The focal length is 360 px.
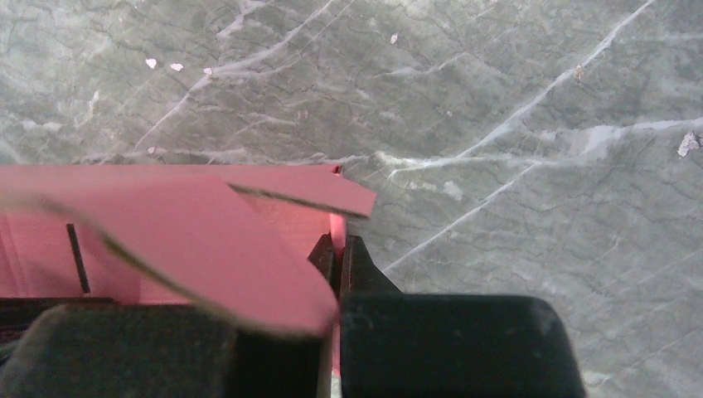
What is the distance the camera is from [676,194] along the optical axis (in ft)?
0.45

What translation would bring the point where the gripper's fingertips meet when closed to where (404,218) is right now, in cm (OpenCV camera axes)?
(2.5, -1.0, 0.0)

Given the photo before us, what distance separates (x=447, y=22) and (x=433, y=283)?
0.339 feet

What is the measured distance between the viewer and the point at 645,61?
126 mm

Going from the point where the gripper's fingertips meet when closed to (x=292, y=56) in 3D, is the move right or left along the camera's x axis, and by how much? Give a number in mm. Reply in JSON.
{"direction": "left", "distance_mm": 20}

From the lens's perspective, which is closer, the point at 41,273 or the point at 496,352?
the point at 496,352

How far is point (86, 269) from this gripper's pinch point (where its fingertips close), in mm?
124

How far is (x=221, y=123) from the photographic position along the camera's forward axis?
0.15 meters

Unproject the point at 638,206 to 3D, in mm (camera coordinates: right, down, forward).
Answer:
(109, 3, 138)

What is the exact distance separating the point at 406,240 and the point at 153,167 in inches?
4.45

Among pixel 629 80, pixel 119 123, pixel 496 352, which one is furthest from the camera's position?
pixel 119 123

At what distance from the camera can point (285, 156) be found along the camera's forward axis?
148mm

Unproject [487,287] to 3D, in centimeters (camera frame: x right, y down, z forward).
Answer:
(5.5, 3.8, 15.3)

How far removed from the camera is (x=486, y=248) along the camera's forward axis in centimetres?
14.9

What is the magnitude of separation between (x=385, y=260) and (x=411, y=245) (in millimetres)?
13

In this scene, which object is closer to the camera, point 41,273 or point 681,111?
point 681,111

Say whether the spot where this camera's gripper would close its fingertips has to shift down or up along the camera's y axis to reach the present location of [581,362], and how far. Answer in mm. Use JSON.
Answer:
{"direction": "down", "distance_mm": 54}

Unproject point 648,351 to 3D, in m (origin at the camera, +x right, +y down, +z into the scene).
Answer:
(0.125, 0.066, 0.152)

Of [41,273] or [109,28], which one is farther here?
[41,273]

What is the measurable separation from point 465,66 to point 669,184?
9.0cm

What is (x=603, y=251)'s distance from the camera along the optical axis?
0.14 m

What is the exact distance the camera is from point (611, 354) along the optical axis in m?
0.15

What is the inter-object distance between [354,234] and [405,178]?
0.03 meters

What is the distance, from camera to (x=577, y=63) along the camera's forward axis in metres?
0.13

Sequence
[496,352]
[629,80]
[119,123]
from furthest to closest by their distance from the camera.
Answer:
[119,123]
[629,80]
[496,352]

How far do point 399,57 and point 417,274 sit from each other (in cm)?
8.8

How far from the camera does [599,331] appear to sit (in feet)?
0.50
